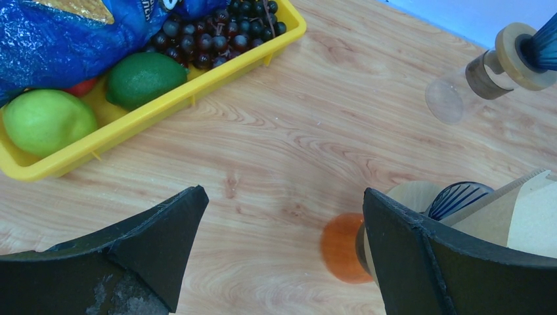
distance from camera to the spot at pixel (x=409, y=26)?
54.3 centimeters
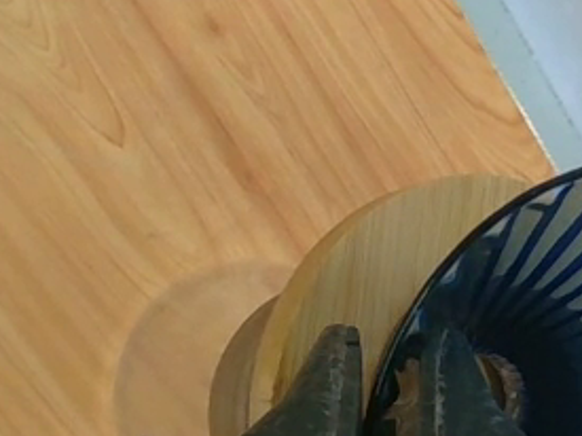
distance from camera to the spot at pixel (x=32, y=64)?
29.8 centimeters
